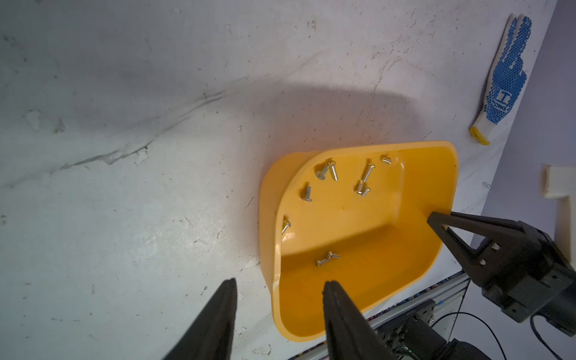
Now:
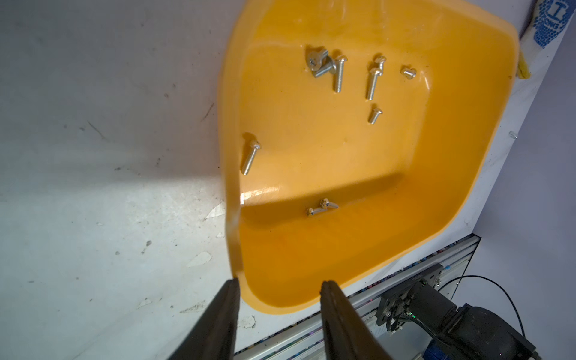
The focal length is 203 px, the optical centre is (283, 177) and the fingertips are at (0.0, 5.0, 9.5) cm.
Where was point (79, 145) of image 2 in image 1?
[178, 230]
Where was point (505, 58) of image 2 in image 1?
[448, 157]
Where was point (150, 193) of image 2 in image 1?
[210, 255]
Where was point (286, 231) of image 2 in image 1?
[301, 277]
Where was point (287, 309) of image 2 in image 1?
[305, 338]
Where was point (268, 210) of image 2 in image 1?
[287, 261]
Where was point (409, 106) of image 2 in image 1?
[386, 180]
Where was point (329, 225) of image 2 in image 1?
[333, 272]
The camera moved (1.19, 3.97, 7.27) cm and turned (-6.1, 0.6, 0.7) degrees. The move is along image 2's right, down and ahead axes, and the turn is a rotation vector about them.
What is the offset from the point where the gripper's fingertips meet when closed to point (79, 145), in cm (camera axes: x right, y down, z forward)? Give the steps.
Same point in image 1: (178, 230)
Lens distortion: small
Corrected for the turn = (178, 230) rotated by (6.1, -0.6, -0.7) degrees = (178, 209)
Disparity in x = 178 − 79 = 99 px
Pixels from centre = 178 − 283 = -105 px
Depth = (focal length × move right − pixels from centre × move ahead) ÷ disparity = (203 × 1.19 − (-105) × 7.27) ÷ 99 = (241.57 − (-763.35)) ÷ 99 = 1004.92 ÷ 99 = 10.2 cm
Right of the camera = (x − centre x) × depth ÷ focal length = (79 − 283) × 10.2 ÷ 203 = -10.3 cm
Down from the camera = (y − centre y) × depth ÷ focal length = (145 − 177) × 10.2 ÷ 203 = -1.6 cm
Offset = (right, down, depth) − fingertips = (-10.3, -1.6, 10.2) − (0.0, 5.0, 9.5) = (-10.3, -6.6, 0.7) cm
Would closing now pinch that exact spot? no
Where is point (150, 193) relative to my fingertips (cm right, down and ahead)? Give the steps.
Same point in image 1: (210, 255)
Lens distortion: small
Corrected for the turn = (210, 255) rotated by (6.1, -0.6, -0.7) degrees = (211, 232)
Disparity in x = 211 − 150 = 61 px
Pixels from centre = 211 − 283 = -72 px
Depth = (focal length × move right − pixels from centre × move ahead) ÷ disparity = (203 × 1.19 − (-72) × 7.27) ÷ 61 = (241.57 − (-523.44)) ÷ 61 = 765.01 ÷ 61 = 12.5 cm
Right of the camera = (x − centre x) × depth ÷ focal length = (150 − 283) × 12.5 ÷ 203 = -8.2 cm
Down from the camera = (y − centre y) × depth ÷ focal length = (193 − 177) × 12.5 ÷ 203 = 1.0 cm
Offset = (right, down, depth) − fingertips = (-8.2, 1.0, 12.5) − (0.0, 5.0, 9.5) = (-8.2, -4.0, 3.0) cm
Would closing now pinch that exact spot? no
